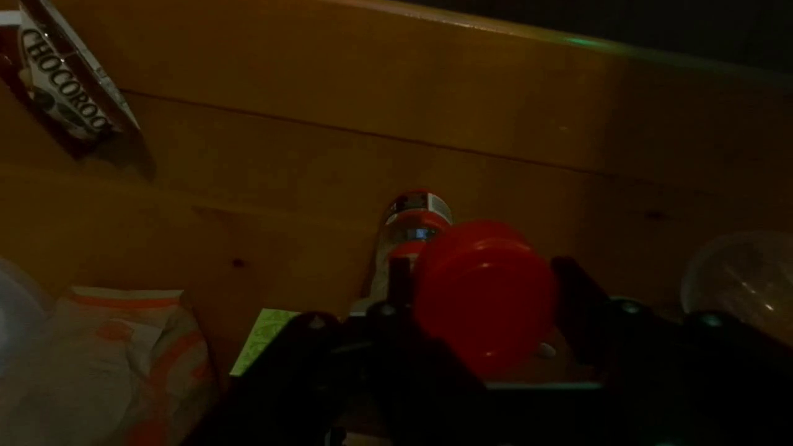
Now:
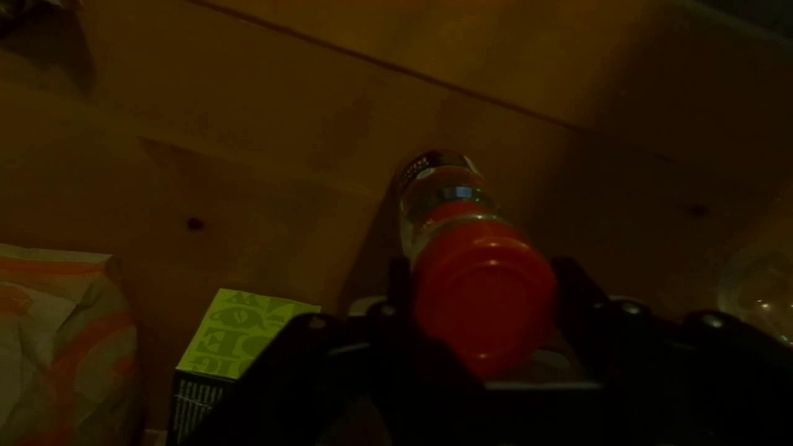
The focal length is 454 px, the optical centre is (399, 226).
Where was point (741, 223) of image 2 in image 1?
[695, 224]
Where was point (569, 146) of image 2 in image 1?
[523, 176]
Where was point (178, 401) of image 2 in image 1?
hidden
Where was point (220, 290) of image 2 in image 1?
[263, 309]
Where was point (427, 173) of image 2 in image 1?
[393, 218]
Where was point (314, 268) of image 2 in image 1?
[330, 288]
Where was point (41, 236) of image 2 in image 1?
[134, 280]
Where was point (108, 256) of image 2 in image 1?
[181, 291]
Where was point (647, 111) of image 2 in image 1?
[586, 141]
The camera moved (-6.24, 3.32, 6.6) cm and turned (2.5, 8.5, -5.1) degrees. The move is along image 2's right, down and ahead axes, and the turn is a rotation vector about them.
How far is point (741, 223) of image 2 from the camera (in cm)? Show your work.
Same point in image 1: (695, 224)
Lens distortion: small
Corrected for the turn = (695, 224) rotated by (-2.5, -8.5, 5.1) degrees = (606, 265)
Shift in x = 606 - 741 = -135 px
Pixels from centre = 606 - 399 = 207 px
Depth = (focal length · move right - pixels from centre · move ahead) / shift = (454 · (-6.24) - 207 · 6.6) / (-135) = (-2832.96 - 1366.2) / (-135) = -4199.16 / (-135) = 31.1 cm
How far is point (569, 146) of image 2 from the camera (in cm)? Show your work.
Same point in image 1: (523, 176)
Lens distortion: small
Corrected for the turn = (523, 176) rotated by (-2.5, -8.5, 5.1) degrees = (456, 205)
Shift in x = 456 - 569 = -113 px
Pixels from centre = 456 - 399 = 57 px
Depth = (focal length · move right - pixels from centre · move ahead) / shift = (454 · (-6.24) - 57 · 6.6) / (-113) = (-2832.96 - 376.2) / (-113) = -3209.16 / (-113) = 28.4 cm
